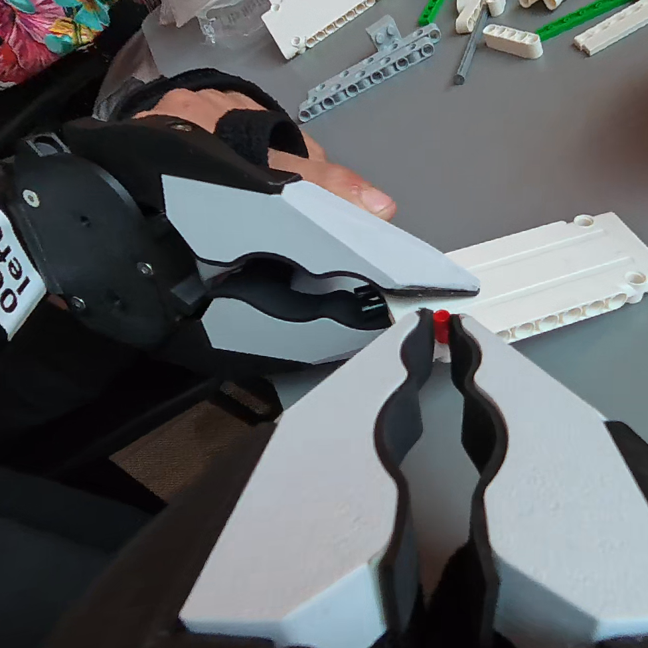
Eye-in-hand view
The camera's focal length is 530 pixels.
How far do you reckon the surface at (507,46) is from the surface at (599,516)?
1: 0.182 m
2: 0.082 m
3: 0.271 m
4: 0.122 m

3

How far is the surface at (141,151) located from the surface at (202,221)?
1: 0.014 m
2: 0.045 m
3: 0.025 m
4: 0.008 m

3

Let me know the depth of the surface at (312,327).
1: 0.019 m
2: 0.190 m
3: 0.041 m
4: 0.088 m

2

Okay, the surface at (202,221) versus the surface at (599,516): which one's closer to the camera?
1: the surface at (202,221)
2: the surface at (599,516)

2

